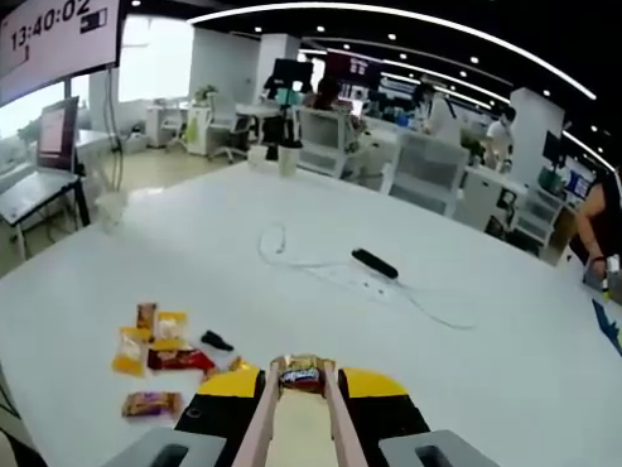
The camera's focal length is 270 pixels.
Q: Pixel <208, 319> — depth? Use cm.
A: 38.5 centimeters
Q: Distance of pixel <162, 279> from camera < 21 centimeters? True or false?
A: False
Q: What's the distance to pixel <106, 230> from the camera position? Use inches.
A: 21.0 inches
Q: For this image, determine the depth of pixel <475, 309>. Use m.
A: 0.498 meters
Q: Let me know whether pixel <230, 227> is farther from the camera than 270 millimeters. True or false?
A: True
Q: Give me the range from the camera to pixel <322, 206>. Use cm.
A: 82.7 centimeters
